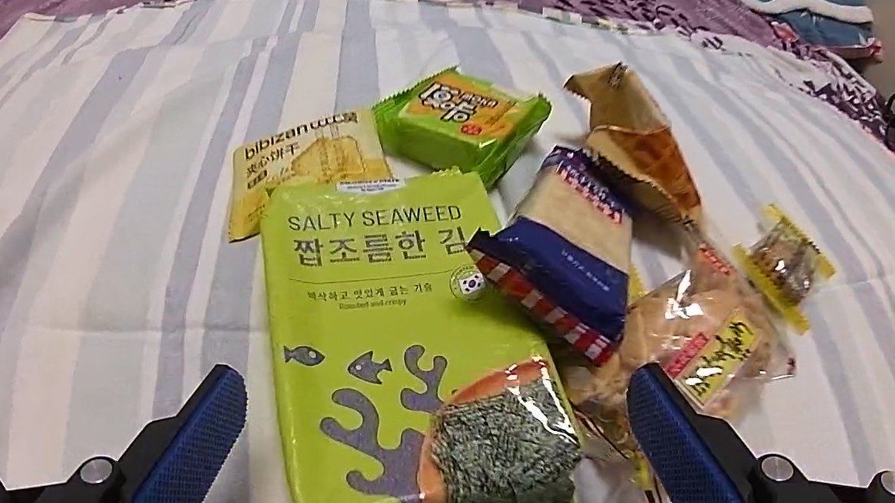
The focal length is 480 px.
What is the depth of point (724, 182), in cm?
26.5
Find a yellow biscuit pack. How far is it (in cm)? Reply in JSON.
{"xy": [331, 149], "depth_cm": 21.1}
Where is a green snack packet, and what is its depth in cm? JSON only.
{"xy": [400, 363], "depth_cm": 13.6}
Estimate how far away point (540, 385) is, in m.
0.137
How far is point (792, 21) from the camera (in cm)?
79.1
